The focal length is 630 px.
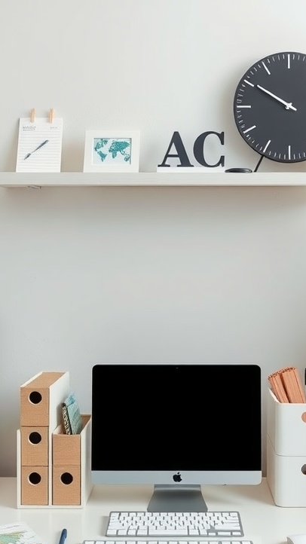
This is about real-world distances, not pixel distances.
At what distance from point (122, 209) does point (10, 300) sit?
421mm

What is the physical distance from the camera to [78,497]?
1.55m

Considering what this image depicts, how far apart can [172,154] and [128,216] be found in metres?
0.22

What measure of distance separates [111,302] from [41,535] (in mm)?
667

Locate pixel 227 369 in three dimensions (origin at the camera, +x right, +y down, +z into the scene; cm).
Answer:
(19, 25, 159)

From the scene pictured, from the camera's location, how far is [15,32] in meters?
1.81

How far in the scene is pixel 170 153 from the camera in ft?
5.82

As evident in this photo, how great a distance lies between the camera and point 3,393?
1.85 m

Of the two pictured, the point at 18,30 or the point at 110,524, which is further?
the point at 18,30

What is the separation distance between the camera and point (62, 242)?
1.83m

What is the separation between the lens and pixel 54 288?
1832 millimetres

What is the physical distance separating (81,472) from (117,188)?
0.79 meters

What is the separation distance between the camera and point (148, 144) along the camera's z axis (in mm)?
1792

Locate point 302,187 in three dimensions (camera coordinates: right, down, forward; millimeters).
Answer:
(430, -244, 1800)

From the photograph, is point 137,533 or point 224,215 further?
point 224,215

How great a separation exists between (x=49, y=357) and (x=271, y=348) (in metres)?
0.65

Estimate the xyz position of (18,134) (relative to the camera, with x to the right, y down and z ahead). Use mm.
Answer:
(-384, -393, 1811)

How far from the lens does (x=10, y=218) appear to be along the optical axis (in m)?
1.84

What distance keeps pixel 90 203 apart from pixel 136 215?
13 cm

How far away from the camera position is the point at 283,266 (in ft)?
5.93

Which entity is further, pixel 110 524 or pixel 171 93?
pixel 171 93
